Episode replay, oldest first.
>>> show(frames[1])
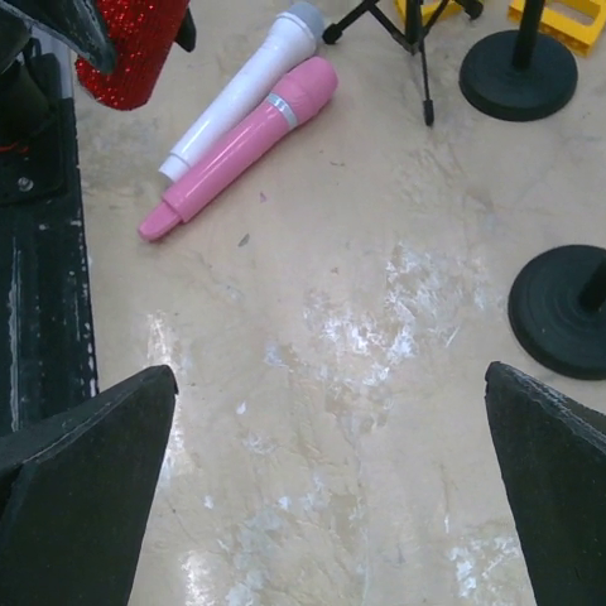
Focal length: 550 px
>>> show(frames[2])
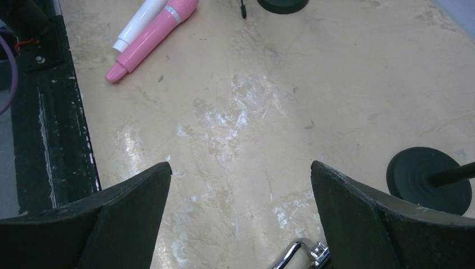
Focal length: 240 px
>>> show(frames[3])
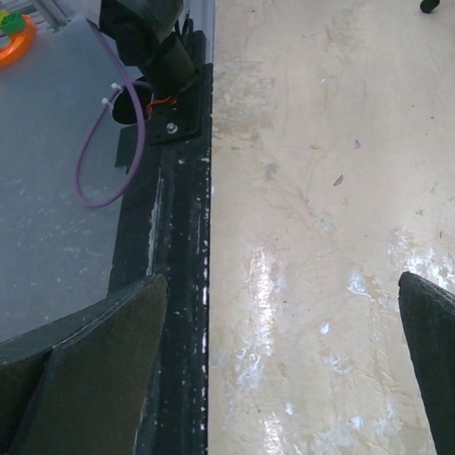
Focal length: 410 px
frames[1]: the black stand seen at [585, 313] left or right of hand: right
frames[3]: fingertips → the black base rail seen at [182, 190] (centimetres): 35
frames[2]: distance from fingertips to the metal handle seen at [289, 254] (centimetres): 22
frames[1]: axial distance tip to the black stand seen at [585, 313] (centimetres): 19
